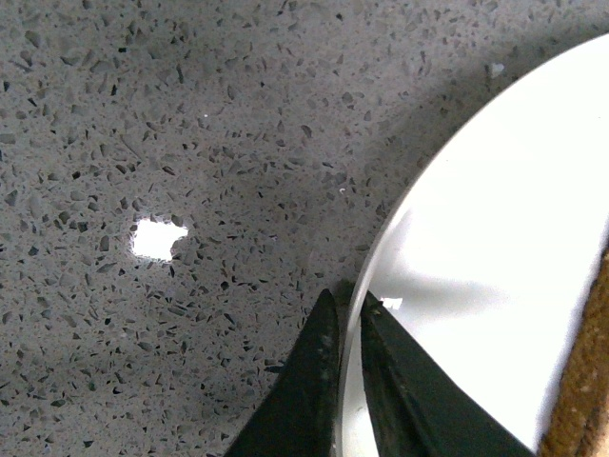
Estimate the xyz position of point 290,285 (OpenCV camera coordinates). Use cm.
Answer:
(-0.3, 1.3, 9.8)

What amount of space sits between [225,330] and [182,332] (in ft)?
0.035

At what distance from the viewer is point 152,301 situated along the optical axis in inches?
3.60

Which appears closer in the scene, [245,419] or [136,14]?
[136,14]

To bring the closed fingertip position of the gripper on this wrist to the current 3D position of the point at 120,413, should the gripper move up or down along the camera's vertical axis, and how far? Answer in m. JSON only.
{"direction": "down", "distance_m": 0.027}

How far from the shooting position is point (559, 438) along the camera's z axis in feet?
0.404

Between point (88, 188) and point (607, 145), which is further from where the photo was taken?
point (607, 145)

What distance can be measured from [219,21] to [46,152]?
4.7 cm

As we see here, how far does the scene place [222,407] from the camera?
10.0cm

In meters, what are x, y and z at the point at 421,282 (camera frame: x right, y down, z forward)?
(0.032, 0.013, 0.103)

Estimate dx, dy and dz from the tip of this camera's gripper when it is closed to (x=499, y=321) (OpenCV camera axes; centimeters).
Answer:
(4.8, 0.8, 1.1)

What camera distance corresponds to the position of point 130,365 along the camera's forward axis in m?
0.093

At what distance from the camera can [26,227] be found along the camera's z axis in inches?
3.26

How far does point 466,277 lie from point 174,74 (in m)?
0.091

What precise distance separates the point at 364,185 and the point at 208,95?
0.043 m

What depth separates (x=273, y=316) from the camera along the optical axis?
98 mm

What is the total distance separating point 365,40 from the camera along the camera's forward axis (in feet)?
0.299

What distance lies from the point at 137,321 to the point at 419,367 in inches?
2.58

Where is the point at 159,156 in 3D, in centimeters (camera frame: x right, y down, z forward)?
(-3.3, -1.8, 8.6)

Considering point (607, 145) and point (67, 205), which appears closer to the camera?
point (67, 205)

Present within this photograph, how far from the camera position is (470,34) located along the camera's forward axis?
0.316 ft

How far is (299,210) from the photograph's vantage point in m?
0.095

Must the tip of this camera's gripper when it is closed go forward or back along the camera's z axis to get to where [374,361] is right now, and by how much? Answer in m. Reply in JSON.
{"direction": "back", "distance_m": 0.017}

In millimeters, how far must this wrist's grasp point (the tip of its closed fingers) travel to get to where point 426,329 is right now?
26

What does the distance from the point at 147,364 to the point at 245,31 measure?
0.271 feet
